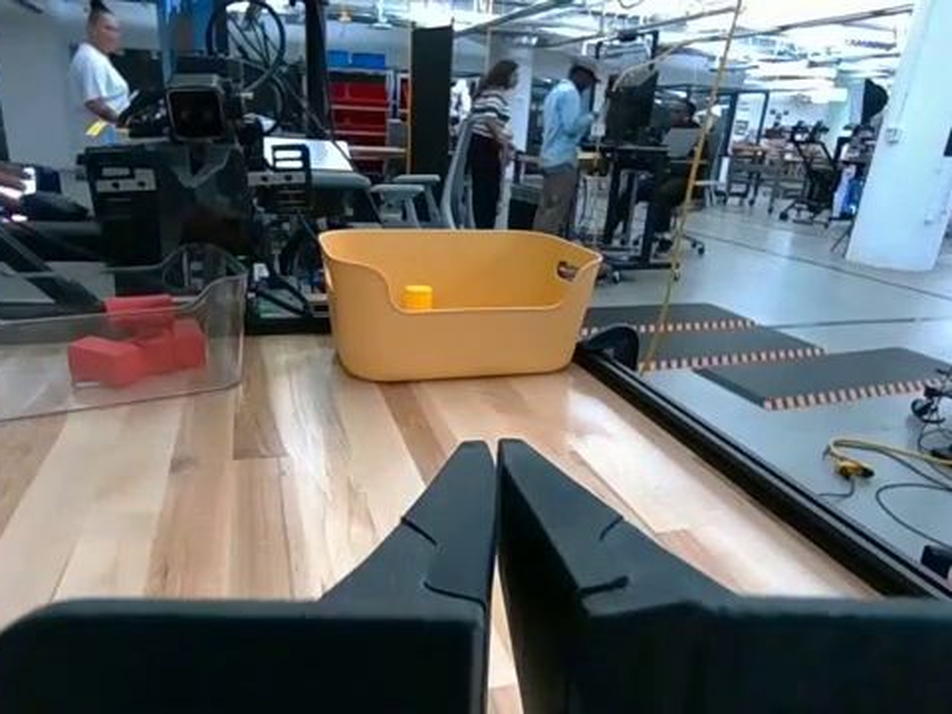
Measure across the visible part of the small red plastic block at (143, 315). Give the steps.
Actual span ≈ 4.7 cm
Edges: (110, 317), (171, 314)
Apparent span = √((171 − 110)² + (317 − 314)²) = 61 px
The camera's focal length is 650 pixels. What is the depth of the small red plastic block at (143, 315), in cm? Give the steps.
Distance from the camera = focal length × actual span / apparent span = 650 × 4.7 / 61 = 50.1 cm
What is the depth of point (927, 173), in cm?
488.0
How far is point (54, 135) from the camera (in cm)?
426.7
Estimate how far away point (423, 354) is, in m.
0.62
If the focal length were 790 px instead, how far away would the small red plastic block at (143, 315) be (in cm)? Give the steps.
Distance from the camera = focal length × actual span / apparent span = 790 × 4.7 / 61 = 60.9 cm
